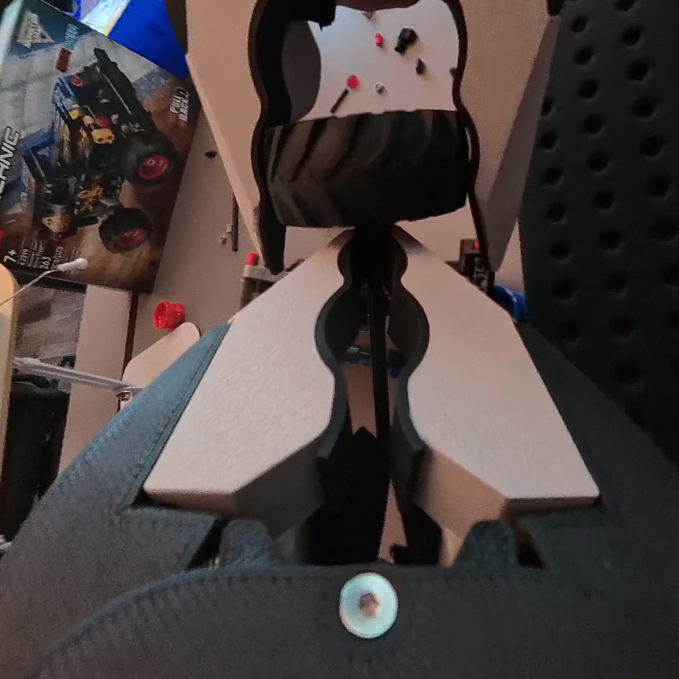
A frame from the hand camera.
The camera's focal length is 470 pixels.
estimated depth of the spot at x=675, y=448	19.3 cm
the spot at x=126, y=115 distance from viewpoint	50.7 cm
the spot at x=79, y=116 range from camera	47.9 cm
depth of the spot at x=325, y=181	10.7 cm
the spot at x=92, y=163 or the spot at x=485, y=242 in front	the spot at x=485, y=242
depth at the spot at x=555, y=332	23.0 cm
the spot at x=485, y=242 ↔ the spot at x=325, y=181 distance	4.7 cm
